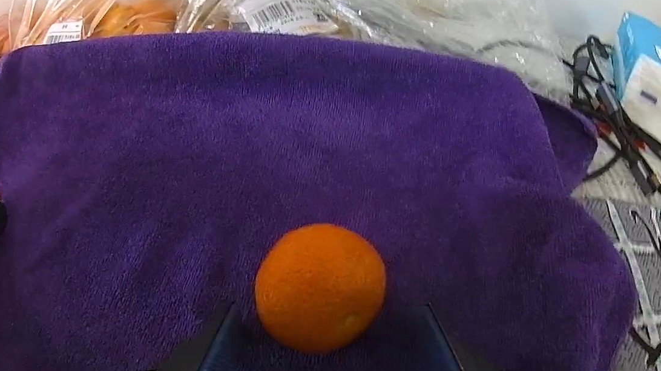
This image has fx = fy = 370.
The z-distance from the camera to the purple towel at column 149, row 166 is 163 mm.
The width of the large orange at column 321, row 283 is 36 mm.
